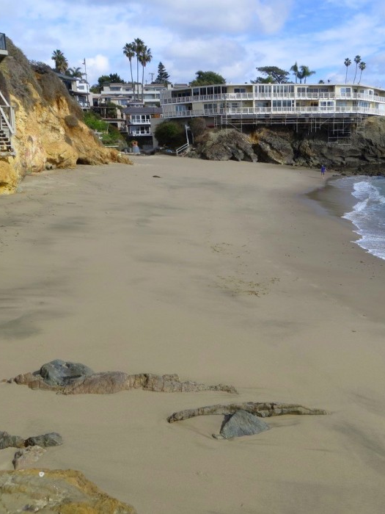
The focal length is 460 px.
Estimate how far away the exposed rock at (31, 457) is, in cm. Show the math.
Endpoints: (12, 460), (45, 451)
True size ≈ 25.6 cm
Apparent size = sqrt((45 - 12)^2 + (460 - 451)^2) = 34 px
Depth = focal length * true size / apparent size = 460 * 25.6 / 34 = 346.4 cm
